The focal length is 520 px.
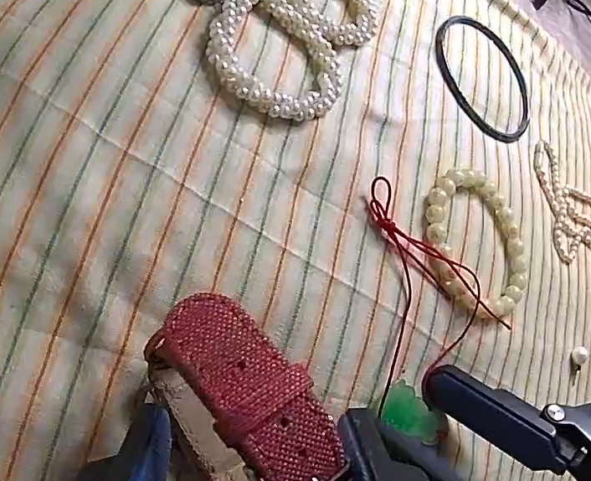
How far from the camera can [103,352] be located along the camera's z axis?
126 millimetres

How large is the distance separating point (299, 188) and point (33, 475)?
118 millimetres

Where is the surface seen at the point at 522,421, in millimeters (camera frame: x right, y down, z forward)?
(77, 58, 154)

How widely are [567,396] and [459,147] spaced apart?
0.132 m

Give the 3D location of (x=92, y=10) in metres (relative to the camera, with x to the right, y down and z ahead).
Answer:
(-0.063, -0.075, 0.145)

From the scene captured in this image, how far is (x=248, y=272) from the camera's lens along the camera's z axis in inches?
5.99

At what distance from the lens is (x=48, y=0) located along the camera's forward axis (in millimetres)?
138

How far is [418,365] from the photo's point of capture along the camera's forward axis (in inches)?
6.98

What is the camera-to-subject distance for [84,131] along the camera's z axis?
0.136 meters

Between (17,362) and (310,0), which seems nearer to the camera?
(17,362)

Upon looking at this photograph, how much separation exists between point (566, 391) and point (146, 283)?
0.673 feet

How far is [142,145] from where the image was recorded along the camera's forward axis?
0.474 ft

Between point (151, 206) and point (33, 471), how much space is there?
0.260ft

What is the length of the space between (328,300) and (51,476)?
9.9cm

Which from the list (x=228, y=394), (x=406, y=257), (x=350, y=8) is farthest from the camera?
(x=350, y=8)

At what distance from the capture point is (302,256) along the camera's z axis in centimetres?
16.4

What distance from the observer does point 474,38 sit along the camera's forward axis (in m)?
0.250

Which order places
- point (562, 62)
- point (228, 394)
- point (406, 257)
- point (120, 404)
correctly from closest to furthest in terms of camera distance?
point (228, 394)
point (120, 404)
point (406, 257)
point (562, 62)

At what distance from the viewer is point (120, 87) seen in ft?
0.475

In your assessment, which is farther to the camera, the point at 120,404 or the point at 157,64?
the point at 157,64

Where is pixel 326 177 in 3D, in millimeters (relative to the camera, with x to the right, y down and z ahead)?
(11, -22, 177)

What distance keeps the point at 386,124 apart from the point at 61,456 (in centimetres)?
16.2

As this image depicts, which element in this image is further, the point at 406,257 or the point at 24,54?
the point at 406,257
